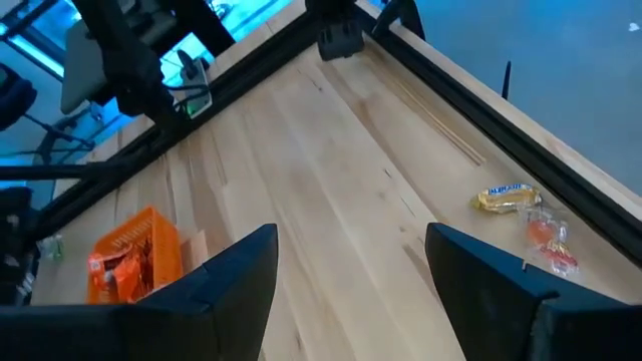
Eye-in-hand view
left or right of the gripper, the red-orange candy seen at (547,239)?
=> right
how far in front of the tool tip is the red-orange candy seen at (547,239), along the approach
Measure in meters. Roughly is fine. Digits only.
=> 0.14
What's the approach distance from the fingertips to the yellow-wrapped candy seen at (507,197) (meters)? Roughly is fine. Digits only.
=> 0.18
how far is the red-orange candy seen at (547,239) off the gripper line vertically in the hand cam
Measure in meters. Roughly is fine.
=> down: 0.08
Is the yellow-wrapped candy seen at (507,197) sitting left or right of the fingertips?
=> right
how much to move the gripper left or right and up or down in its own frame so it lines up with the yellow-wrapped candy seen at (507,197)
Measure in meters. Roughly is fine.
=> right: 0.15 / down: 0.06
